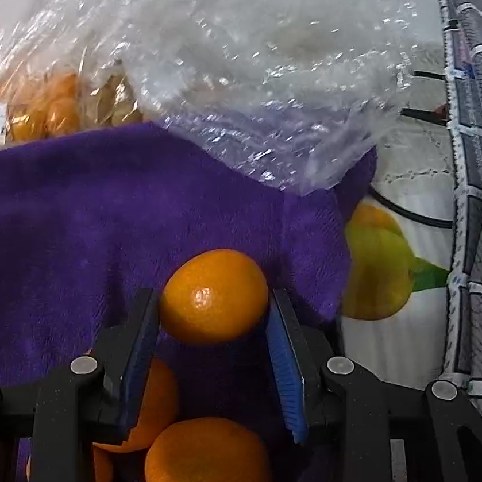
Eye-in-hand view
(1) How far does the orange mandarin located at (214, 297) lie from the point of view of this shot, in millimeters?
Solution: 106 millimeters, roughly.
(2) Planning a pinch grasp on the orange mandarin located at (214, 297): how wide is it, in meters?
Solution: Somewhere near 0.035 meters.
